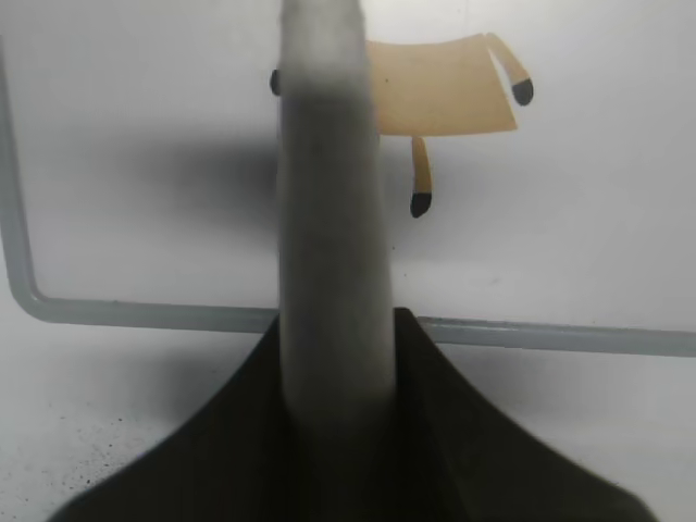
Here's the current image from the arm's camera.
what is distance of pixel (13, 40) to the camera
14.2 cm
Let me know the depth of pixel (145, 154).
14.8 cm
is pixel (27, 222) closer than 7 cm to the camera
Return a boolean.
false
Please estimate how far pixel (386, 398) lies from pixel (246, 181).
7.9 cm
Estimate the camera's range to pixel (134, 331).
17.2 cm
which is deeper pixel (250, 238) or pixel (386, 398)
pixel (250, 238)
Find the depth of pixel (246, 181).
14.8 cm
